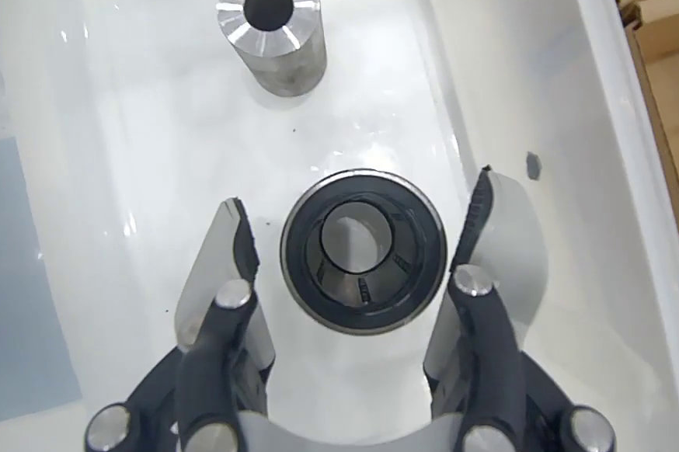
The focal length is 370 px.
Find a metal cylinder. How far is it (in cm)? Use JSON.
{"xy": [267, 3], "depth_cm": 13.3}
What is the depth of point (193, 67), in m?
0.182
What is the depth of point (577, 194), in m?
0.120
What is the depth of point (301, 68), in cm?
15.3
